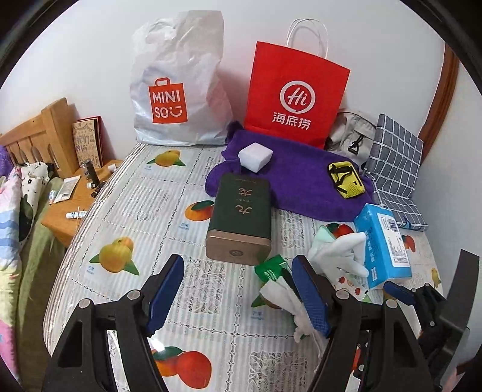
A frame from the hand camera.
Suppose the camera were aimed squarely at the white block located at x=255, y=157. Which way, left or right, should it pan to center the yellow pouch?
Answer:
Right
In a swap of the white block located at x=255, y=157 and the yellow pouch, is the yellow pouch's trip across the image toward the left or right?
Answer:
Left
